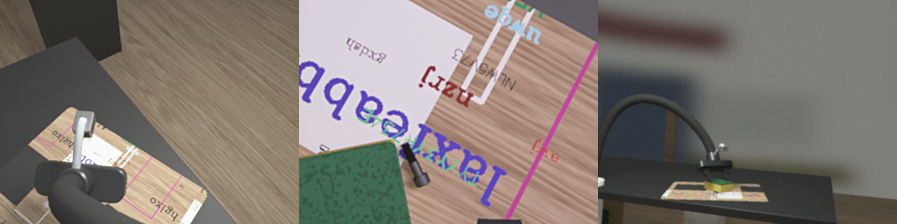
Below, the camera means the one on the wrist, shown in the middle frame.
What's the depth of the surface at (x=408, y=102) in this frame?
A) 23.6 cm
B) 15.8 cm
B
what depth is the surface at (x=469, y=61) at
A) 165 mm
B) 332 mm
A
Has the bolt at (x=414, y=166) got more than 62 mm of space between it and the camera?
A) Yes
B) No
A
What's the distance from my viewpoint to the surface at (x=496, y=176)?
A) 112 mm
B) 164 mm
B
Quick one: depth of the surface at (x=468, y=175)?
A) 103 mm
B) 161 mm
B
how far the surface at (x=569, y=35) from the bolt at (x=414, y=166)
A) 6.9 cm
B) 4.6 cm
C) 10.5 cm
C
